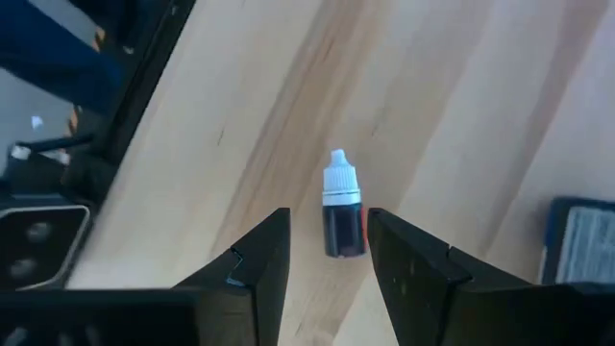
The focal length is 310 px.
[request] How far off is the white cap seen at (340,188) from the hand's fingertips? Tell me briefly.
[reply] I estimate 22 millimetres.
